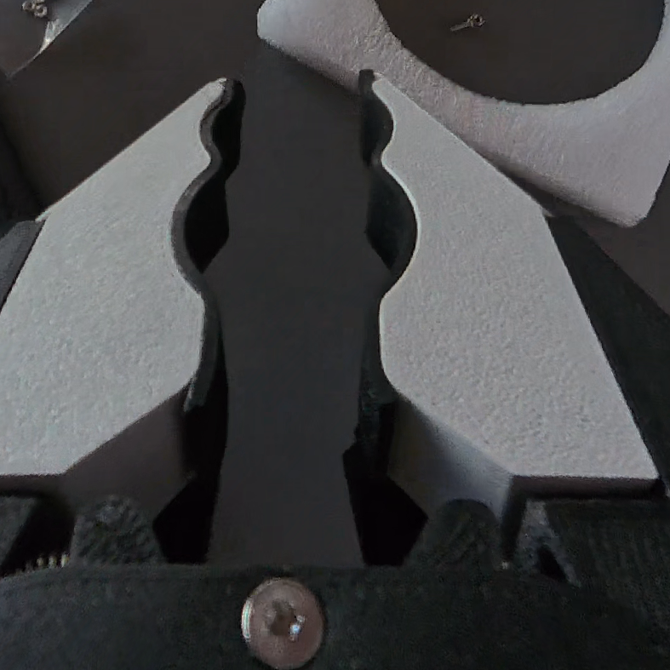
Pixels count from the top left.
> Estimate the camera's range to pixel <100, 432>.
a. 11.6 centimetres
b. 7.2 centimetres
b.
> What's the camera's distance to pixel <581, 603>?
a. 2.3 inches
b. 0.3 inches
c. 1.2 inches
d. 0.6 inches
a.
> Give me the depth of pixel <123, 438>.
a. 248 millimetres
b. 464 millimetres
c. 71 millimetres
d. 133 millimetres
c.
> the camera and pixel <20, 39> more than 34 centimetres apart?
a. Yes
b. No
b.
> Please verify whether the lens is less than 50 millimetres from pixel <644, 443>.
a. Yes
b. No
b.
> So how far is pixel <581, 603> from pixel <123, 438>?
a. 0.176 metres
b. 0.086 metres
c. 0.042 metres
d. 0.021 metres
c.
